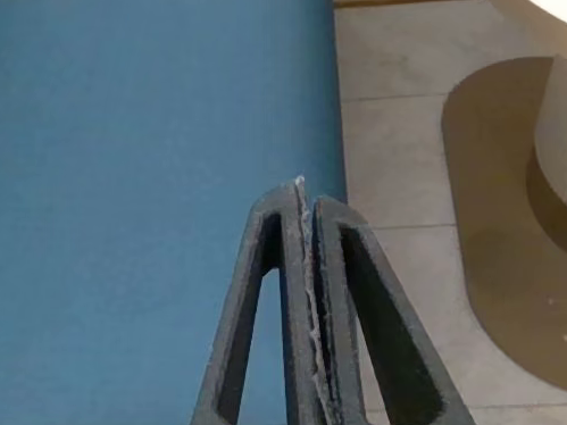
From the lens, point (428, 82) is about 158 centimeters away.
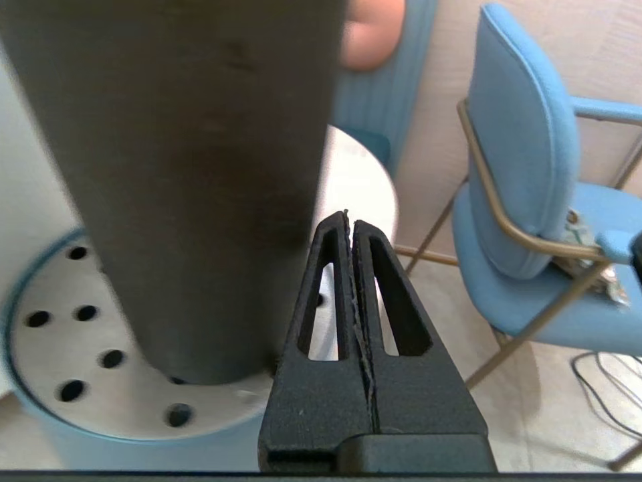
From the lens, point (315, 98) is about 10 centimeters away.
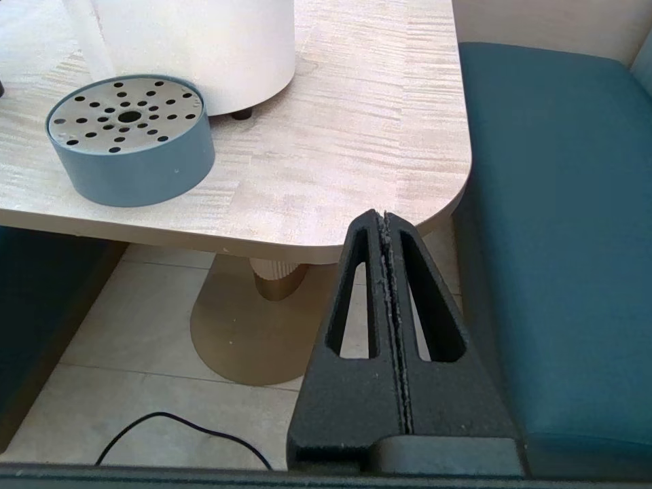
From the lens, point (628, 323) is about 55 centimeters away.
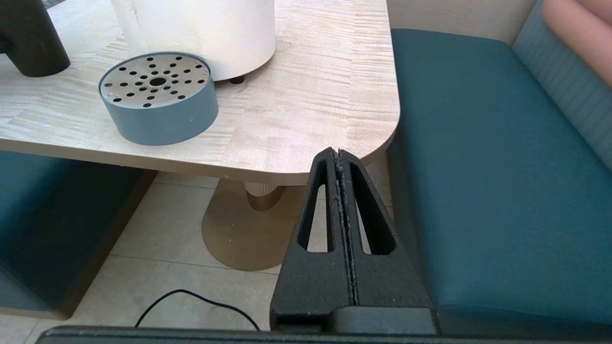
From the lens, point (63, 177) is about 74 centimeters away.
